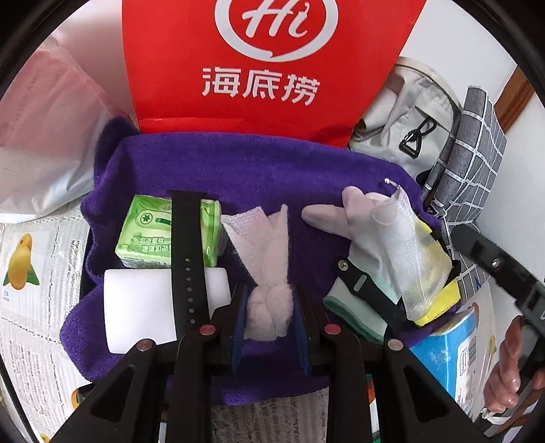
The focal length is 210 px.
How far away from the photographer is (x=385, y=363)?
58 millimetres

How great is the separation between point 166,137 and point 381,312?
25.2 cm

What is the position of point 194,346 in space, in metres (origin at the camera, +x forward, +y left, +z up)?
(0.067, 0.028, -0.041)

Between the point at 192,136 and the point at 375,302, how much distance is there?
0.736ft

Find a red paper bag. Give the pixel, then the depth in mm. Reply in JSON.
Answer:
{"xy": [259, 68], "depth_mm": 123}

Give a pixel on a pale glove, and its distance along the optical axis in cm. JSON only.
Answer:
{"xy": [344, 215], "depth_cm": 17.9}

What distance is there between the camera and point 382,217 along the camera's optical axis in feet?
0.501

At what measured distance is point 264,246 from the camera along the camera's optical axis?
131 mm

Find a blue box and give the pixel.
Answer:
(450, 354)

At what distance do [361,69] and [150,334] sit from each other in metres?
0.246

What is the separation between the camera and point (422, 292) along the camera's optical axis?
0.149 m

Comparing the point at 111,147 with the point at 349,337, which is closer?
the point at 349,337

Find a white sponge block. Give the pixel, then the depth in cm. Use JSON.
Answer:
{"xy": [136, 307], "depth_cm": 9.4}

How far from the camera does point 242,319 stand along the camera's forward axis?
3.69 inches

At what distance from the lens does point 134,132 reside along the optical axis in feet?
0.504

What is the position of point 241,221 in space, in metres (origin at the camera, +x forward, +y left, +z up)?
(0.143, 0.019, 0.011)

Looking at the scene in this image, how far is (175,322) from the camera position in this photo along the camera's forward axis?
0.100 metres

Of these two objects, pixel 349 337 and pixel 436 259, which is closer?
pixel 349 337

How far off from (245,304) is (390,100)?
0.870 feet

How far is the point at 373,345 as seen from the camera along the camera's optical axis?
0.070 metres

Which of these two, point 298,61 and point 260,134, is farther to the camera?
point 260,134

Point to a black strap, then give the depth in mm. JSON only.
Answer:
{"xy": [187, 252], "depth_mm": 125}

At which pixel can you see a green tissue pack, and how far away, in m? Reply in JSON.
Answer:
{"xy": [150, 232], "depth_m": 0.125}
